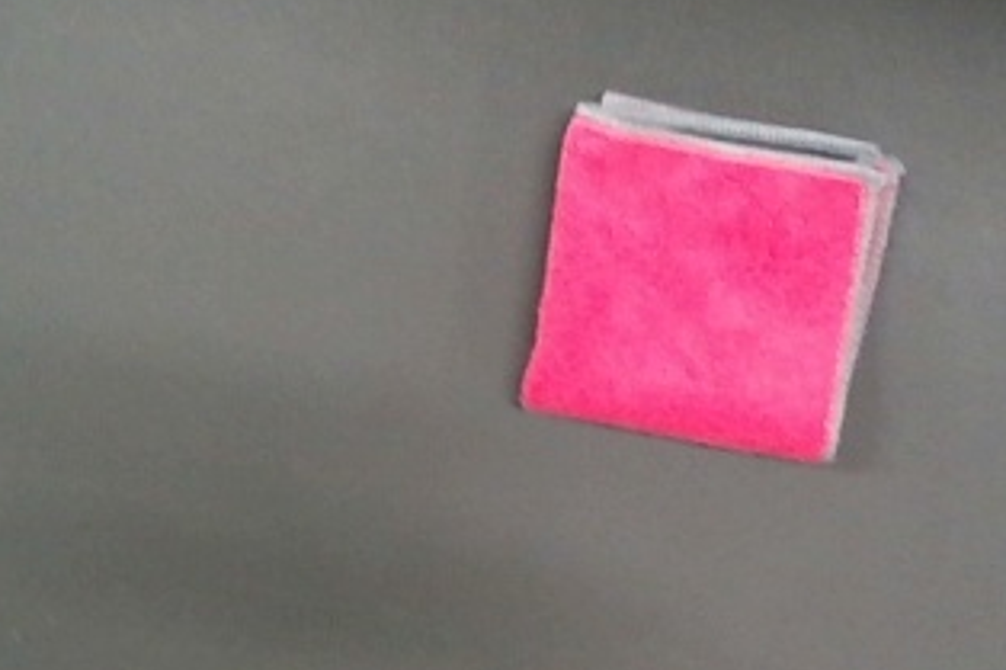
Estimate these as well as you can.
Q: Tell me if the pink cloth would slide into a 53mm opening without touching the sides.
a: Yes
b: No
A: b: No
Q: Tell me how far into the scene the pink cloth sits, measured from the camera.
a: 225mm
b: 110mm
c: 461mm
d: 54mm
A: c: 461mm
